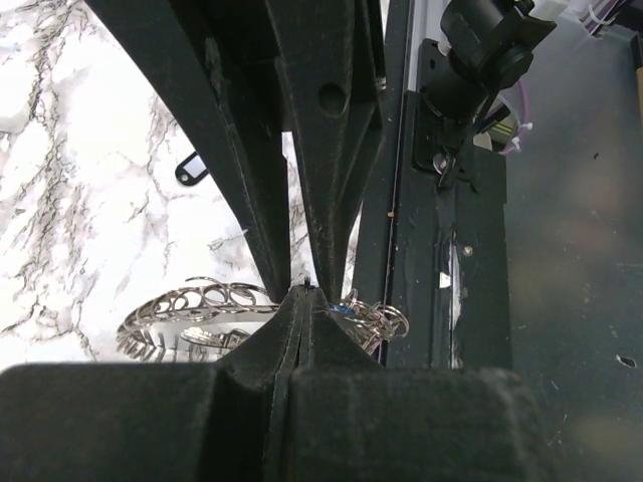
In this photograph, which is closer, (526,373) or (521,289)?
(526,373)

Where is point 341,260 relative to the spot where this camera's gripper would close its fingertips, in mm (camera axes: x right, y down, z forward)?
(13, -13, 3)

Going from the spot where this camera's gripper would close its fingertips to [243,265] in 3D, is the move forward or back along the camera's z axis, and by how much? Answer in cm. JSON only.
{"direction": "forward", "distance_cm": 18.5}

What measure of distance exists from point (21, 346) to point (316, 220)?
263 millimetres

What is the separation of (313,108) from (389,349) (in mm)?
270

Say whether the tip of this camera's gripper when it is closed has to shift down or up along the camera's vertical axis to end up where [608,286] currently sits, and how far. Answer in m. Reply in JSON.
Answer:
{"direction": "down", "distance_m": 0.026}

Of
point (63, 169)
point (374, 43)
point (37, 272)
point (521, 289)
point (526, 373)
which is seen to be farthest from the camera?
point (521, 289)

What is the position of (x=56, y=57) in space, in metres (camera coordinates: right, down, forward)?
(-0.249, -0.175, 0.363)

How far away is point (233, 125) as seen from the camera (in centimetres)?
12.0

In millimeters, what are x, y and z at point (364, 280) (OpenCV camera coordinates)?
(37, 32, 361)

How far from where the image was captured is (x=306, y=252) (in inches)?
13.93

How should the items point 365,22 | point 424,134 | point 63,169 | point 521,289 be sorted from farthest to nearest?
point 424,134
point 521,289
point 63,169
point 365,22

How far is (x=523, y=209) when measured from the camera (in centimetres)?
43.7

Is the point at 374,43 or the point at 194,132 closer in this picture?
the point at 194,132

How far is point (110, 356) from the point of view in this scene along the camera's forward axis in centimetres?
28.3

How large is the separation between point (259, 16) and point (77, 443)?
0.385 feet

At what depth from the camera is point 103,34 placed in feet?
1.264

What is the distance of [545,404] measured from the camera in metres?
0.354

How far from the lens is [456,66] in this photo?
1.315ft

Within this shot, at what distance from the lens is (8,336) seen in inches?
10.71

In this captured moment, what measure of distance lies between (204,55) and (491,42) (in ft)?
1.033

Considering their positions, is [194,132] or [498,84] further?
[498,84]

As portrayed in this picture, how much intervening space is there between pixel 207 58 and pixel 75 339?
0.257 metres

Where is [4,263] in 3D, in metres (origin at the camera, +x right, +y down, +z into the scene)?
(-0.237, 0.013, 0.288)

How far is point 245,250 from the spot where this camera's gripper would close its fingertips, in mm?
200

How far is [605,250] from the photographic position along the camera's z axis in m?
0.444

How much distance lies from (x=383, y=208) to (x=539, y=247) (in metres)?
0.178
